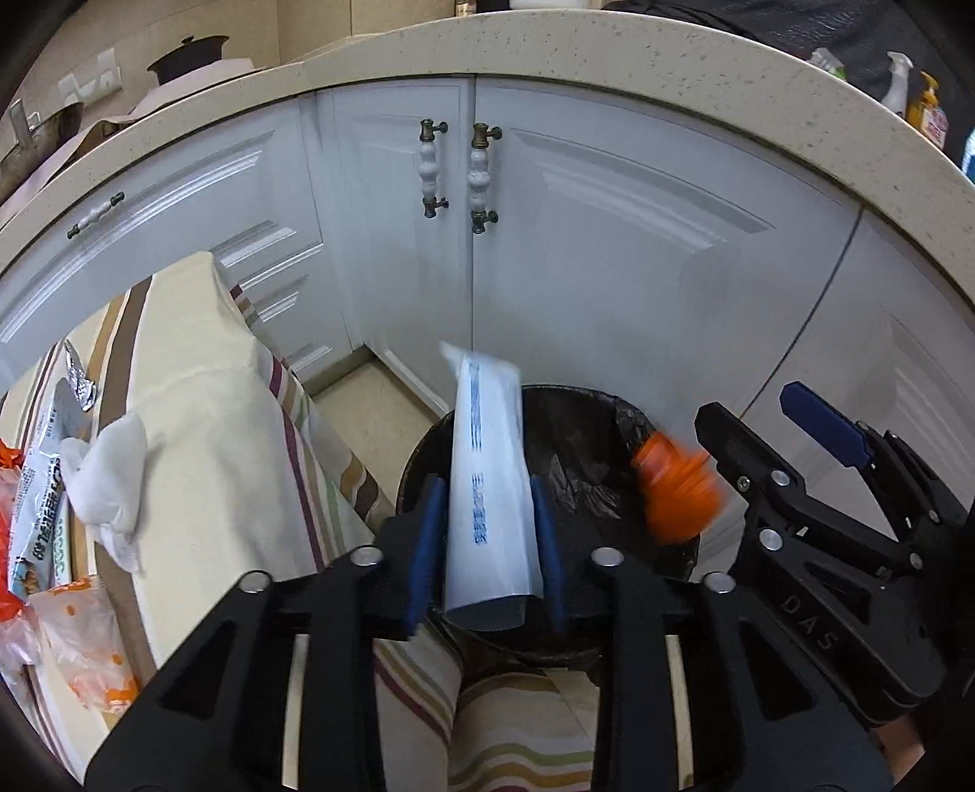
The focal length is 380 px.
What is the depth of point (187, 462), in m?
0.129
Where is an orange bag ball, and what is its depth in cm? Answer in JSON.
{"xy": [674, 494], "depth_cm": 18.0}
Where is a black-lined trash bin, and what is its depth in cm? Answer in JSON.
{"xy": [585, 427], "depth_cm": 39.7}
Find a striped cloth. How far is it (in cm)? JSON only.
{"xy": [214, 427], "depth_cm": 14.3}
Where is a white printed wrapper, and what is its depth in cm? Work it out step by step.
Location: (489, 474)
Edge pixels: (449, 487), (530, 486)
Apparent span = √((530 − 449)² + (487 − 486)²) = 81 px
Physical span ≈ 2.4 cm
Distance from the camera = focal length × physical span / apparent span = 380 × 2.4 / 81 = 11.3 cm
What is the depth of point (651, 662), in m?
0.048
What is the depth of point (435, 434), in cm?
35.9
